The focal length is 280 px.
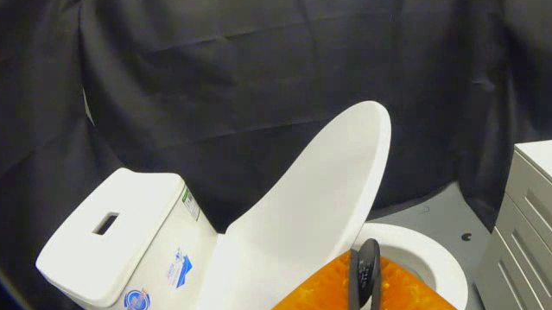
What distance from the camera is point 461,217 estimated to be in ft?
3.173

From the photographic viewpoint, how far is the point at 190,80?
982mm

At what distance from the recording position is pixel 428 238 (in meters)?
0.410

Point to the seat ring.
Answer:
(426,255)

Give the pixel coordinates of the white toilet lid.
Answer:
(318, 203)

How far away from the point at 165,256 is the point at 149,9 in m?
0.985

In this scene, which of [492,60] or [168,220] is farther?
[492,60]

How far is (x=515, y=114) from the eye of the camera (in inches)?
30.11

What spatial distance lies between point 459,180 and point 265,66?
104.0 centimetres

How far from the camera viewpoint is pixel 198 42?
0.928 meters

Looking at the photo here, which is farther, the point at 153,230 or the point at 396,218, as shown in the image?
the point at 396,218

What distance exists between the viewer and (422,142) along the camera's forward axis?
104.1cm

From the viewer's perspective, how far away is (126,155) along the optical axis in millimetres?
1095

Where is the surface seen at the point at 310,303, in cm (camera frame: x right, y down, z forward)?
(0.8, 6.7, 9.8)

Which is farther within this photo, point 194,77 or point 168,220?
point 194,77

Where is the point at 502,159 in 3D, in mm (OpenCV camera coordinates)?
(913, 37, 892)

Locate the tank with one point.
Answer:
(111, 237)

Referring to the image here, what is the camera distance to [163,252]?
381 mm

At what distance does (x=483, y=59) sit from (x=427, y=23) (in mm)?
287

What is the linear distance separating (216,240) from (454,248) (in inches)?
33.11
